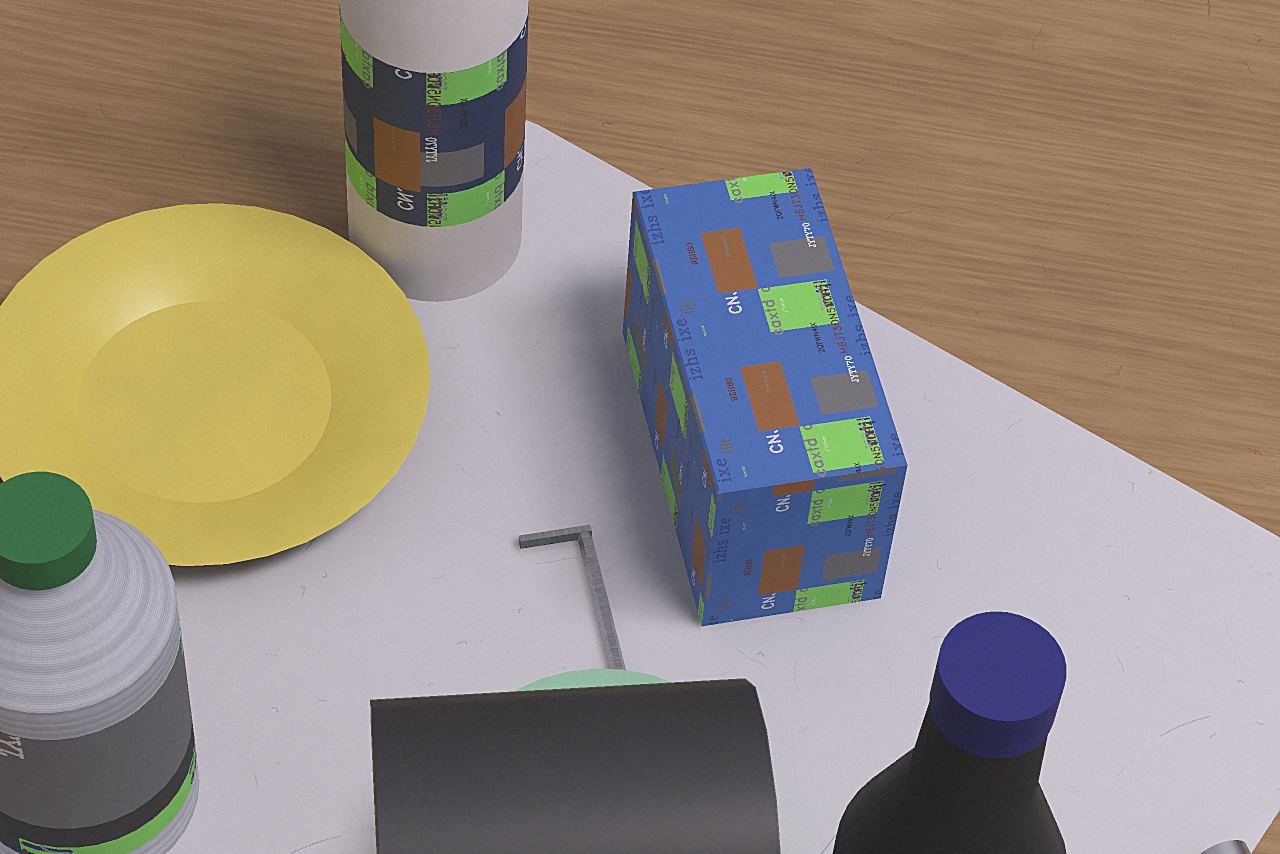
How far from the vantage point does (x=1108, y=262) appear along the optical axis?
1.117 meters

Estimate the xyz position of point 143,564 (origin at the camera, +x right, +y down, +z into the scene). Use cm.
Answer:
(-13.8, 3.8, 88.8)

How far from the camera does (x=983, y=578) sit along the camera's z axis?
103.4 cm

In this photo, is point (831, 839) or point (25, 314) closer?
point (831, 839)

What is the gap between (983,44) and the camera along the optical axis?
1176 mm

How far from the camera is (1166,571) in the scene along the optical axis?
1.039m

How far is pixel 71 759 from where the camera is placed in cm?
89.1

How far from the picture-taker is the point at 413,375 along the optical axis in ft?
3.449

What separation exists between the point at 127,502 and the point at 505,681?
13.6 centimetres

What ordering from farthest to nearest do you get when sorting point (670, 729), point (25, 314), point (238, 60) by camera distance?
point (238, 60) → point (25, 314) → point (670, 729)

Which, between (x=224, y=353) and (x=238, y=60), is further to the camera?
(x=238, y=60)

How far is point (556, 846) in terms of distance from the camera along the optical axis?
477mm

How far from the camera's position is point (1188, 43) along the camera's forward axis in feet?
3.876

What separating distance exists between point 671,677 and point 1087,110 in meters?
0.291

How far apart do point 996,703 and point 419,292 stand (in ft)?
1.314

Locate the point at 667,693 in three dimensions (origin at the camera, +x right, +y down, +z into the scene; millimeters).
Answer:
(4, 42, 498)

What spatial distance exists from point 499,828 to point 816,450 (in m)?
0.499
